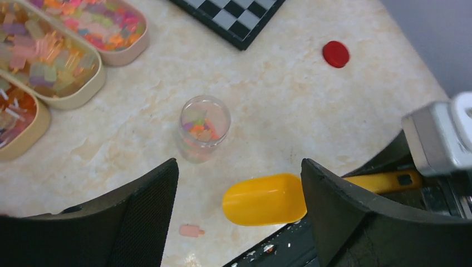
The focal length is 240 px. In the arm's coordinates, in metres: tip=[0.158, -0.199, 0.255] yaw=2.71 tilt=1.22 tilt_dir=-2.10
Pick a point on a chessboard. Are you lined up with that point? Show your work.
Chessboard: pixel (236, 19)
Where the gripper would land if it went straight down: (199, 196)
Gap right in the picture ≈ 0.051 m
Gap up in the picture ≈ 0.339 m
Picture right, in the arm's axes = (cos(yaw), sin(yaw)) = (cos(2.71), sin(2.71)) = (-0.908, 0.418)
Picture up, in the arm's axes = (-sin(yaw), cos(yaw)) = (-0.418, -0.908)
Move = gap right · picture right + gap up · picture up = 0.051 · (-0.908, 0.418) + 0.339 · (-0.418, -0.908) = (-0.188, -0.286) m
New position = tip + move = (0.158, -0.199) + (-0.188, -0.286) = (-0.030, -0.485) m
Distance to move = √((-0.188)² + (-0.286)²) = 0.342 m
Lined up (within 0.02 m)? 0.342 ≥ 0.02, so no
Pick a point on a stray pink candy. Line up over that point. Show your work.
Stray pink candy: pixel (191, 231)
Where the gripper would land if it went straight down: (199, 196)
Gap right in the picture ≈ -0.010 m
Gap up in the picture ≈ -0.051 m
Picture right, in the arm's axes = (cos(yaw), sin(yaw)) = (cos(2.71), sin(2.71)) = (-0.908, 0.418)
Picture up, in the arm's axes = (-sin(yaw), cos(yaw)) = (-0.418, -0.908)
Move = gap right · picture right + gap up · picture up = -0.010 · (-0.908, 0.418) + (-0.051) · (-0.418, -0.908) = (0.030, 0.042) m
New position = tip + move = (0.158, -0.199) + (0.030, 0.042) = (0.188, -0.157) m
Distance to move = √(0.030² + 0.042²) = 0.052 m
Lined up to begin with (within 0.02 m)? 0.052 ≥ 0.02, so no
